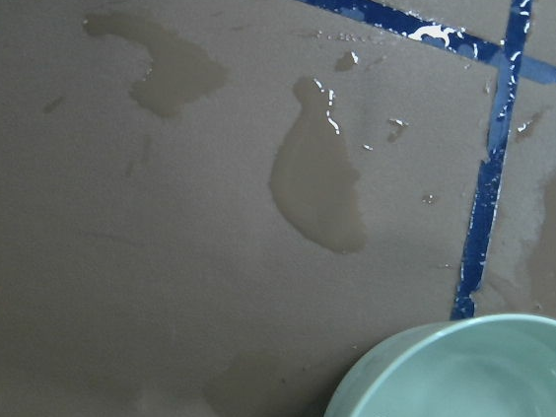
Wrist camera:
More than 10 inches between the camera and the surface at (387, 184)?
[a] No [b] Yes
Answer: a
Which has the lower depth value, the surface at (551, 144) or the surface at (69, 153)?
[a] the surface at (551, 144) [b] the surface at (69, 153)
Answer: b
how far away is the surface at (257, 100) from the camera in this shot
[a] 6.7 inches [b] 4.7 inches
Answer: a
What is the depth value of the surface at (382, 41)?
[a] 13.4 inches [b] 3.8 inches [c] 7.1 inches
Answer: c
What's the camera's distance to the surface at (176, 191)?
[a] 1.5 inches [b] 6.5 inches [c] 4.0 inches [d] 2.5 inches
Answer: b
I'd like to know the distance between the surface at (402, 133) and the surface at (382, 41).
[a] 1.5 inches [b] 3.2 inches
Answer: a
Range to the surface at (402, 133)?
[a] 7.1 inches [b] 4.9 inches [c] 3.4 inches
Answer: a
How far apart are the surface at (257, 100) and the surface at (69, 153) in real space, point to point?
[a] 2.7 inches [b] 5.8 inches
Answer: a
